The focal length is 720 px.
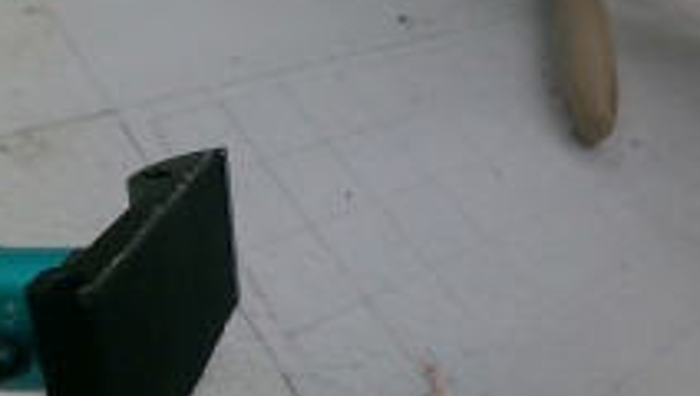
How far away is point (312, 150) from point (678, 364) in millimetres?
107

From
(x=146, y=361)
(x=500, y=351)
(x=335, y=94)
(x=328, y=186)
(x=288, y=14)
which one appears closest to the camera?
(x=146, y=361)

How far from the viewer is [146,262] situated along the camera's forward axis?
7.6 cm

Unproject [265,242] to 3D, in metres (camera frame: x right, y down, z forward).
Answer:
(-0.019, 0.010, 0.169)

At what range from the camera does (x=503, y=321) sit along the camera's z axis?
167 millimetres

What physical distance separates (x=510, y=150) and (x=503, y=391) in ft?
0.264

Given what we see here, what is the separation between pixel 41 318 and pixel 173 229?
0.019 metres

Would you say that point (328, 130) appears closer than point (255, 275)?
No

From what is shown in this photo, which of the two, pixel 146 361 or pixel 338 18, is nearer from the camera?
pixel 146 361

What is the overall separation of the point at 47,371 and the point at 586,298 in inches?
5.48

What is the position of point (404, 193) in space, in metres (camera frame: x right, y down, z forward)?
(0.015, -0.001, 0.189)

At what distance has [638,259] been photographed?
0.624 feet

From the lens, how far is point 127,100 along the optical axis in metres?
0.191

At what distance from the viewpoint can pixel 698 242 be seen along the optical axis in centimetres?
19.9

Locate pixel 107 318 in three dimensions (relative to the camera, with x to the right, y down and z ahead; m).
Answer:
(-0.022, 0.011, 0.068)

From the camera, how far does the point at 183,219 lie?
0.085m

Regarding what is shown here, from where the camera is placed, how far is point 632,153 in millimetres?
221

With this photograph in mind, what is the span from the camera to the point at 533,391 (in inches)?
6.12

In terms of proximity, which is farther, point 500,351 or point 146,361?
point 500,351

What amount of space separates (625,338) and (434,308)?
0.159ft

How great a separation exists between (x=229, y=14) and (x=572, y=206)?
120 millimetres

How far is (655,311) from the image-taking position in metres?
0.178

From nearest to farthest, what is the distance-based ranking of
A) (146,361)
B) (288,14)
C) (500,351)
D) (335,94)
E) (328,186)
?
(146,361)
(500,351)
(328,186)
(335,94)
(288,14)
